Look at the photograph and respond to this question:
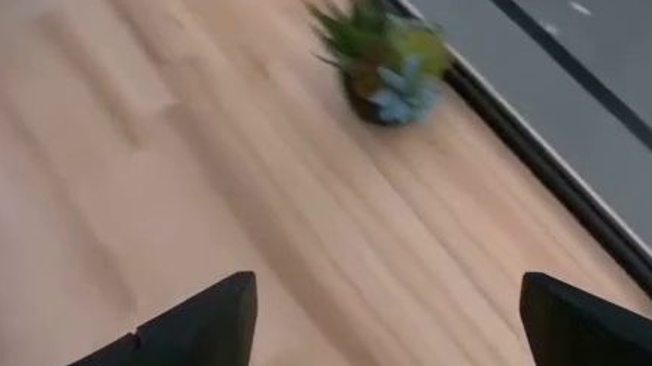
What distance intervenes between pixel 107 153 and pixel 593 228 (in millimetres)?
484

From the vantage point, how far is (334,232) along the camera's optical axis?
1.508 ft

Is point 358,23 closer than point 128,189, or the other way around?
point 358,23

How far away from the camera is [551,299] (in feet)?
0.298

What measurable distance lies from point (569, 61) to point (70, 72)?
5.736 ft

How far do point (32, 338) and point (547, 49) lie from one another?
1860 millimetres

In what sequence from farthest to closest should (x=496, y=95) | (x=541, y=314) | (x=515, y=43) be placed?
(x=515, y=43), (x=496, y=95), (x=541, y=314)

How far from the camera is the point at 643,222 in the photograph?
1462 millimetres

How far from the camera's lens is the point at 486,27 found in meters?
1.814

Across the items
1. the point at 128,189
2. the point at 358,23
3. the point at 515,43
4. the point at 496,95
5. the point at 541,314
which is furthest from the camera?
the point at 515,43

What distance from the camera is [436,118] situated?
52.3 cm

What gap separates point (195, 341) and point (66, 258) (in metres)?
0.420

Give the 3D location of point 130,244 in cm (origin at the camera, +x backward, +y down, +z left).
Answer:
(-44.4, 5.6, 17.6)

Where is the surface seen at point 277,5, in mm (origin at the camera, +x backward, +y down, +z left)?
(-579, -206, 55)

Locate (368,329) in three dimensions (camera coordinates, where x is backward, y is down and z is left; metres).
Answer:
(-0.422, 0.130, -0.038)

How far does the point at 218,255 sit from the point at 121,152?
5.70 inches

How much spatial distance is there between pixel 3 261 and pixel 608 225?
563 mm

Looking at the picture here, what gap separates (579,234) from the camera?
47.3cm

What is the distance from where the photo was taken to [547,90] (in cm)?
169.9

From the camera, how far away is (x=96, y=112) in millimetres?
502

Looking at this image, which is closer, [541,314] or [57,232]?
[541,314]

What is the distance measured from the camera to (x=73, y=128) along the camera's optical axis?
0.493 m
